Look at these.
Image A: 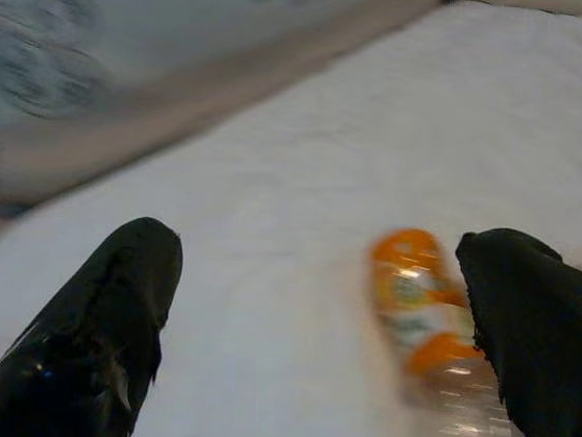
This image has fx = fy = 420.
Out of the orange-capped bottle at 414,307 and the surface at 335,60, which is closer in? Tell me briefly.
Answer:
Going with the orange-capped bottle at 414,307.
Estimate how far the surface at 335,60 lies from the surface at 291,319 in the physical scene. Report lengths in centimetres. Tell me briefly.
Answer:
Around 51.9 centimetres.
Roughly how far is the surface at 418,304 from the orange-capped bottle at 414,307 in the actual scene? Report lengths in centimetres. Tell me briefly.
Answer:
Somewhere around 0.3 centimetres.
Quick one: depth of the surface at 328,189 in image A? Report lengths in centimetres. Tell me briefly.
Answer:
It's roughly 41.8 centimetres from the lens.
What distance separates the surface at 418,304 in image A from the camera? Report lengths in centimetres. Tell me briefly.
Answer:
Its depth is about 26.0 centimetres.
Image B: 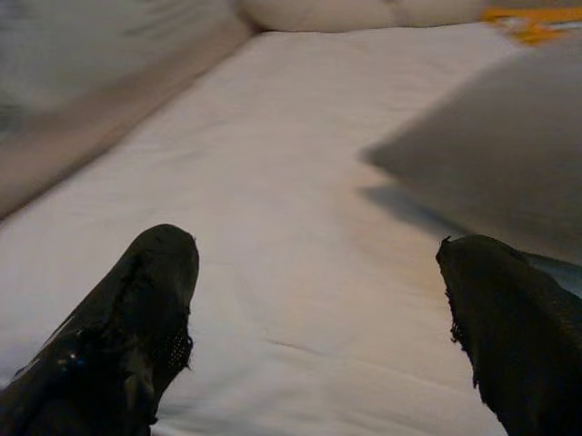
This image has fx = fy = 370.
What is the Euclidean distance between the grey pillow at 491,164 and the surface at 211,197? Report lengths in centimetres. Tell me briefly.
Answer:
Roughly 30.1 centimetres.
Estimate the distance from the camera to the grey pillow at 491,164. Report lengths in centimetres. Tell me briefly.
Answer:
The depth is 28.9 centimetres.
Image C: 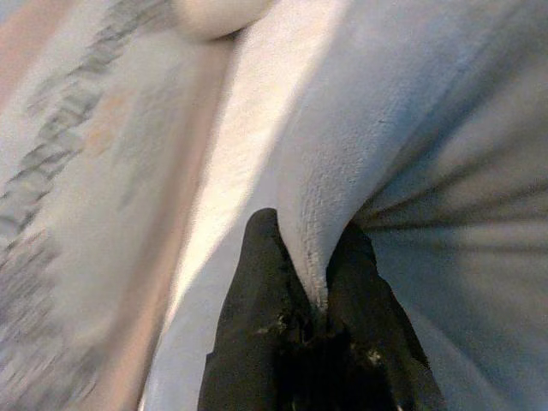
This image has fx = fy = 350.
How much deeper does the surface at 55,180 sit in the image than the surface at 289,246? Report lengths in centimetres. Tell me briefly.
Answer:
Roughly 54.3 centimetres.
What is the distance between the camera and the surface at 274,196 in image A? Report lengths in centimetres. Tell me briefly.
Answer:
Roughly 41.3 centimetres from the viewpoint.
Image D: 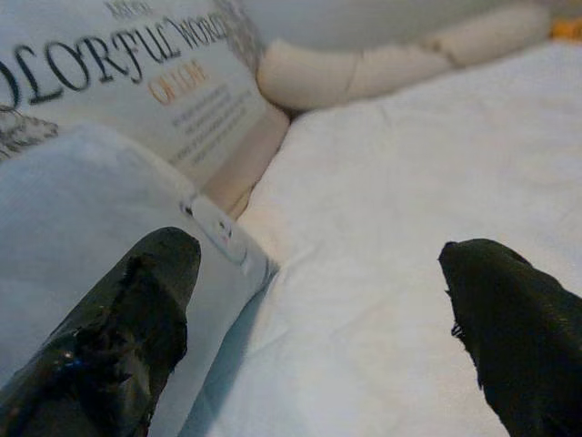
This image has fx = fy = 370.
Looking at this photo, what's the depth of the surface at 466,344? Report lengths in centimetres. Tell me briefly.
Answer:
Approximately 9.0 centimetres.
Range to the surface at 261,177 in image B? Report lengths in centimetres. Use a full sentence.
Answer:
The surface at 261,177 in image B sits about 47.6 centimetres away.
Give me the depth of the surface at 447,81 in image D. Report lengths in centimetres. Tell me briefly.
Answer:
84.2 centimetres or so.
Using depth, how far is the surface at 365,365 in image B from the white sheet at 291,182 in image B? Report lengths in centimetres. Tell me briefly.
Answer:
My estimate is 24.7 centimetres.
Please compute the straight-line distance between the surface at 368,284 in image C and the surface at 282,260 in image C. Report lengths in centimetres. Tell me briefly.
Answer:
I get 1.6 centimetres.
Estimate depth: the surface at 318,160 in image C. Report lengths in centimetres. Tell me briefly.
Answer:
Maybe 6.8 centimetres.
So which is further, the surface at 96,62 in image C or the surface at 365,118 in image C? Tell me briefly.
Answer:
My answer is the surface at 96,62 in image C.
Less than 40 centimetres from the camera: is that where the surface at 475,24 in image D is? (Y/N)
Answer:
N
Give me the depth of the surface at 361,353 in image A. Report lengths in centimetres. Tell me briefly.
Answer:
Roughly 27.7 centimetres.
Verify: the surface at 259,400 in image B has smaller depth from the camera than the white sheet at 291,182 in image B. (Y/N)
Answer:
Y
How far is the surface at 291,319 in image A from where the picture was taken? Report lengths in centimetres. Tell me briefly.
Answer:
It's 29.9 centimetres away.
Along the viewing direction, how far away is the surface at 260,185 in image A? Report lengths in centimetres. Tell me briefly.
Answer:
About 42.8 centimetres from the camera.
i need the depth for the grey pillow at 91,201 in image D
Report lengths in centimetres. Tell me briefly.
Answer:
The depth is 27.2 centimetres.
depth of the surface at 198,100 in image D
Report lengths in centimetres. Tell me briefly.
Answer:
I'd say 59.5 centimetres.
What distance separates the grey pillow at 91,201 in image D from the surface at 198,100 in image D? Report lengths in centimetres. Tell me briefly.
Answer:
approx 36.8 centimetres
